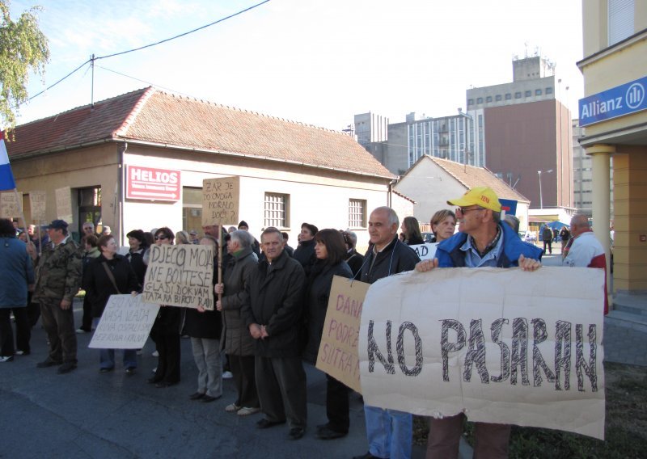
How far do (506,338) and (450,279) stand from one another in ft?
1.56

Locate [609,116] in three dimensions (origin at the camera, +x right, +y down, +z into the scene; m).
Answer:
(6.02, -2.37, 10.71)

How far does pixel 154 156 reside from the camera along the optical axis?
16.7 m

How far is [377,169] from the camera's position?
26188mm

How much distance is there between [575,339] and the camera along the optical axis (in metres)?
2.86

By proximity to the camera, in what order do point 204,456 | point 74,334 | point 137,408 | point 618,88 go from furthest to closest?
point 618,88 > point 74,334 > point 137,408 > point 204,456

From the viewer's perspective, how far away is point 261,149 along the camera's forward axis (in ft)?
66.5

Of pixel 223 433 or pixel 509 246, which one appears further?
pixel 223 433

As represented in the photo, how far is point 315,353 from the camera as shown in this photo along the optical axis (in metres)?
4.72

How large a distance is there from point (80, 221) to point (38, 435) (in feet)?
47.6

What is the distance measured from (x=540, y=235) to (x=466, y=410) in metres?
48.2

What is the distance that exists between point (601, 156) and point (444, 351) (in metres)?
10.4

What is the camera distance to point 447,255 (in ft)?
10.9

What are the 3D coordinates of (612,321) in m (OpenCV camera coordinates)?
(5.69, 1.81, 10.02)

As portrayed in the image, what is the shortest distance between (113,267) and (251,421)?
3118 millimetres

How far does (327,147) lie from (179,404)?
20276 mm

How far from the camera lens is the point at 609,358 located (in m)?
7.20

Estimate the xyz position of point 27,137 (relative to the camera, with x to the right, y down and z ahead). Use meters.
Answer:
(-12.23, -3.79, 21.00)

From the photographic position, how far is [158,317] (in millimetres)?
6336

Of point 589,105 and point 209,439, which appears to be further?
point 589,105

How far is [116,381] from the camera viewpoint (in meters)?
6.62

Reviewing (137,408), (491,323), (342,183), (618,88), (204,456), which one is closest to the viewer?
(491,323)

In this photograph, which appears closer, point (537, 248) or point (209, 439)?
point (537, 248)
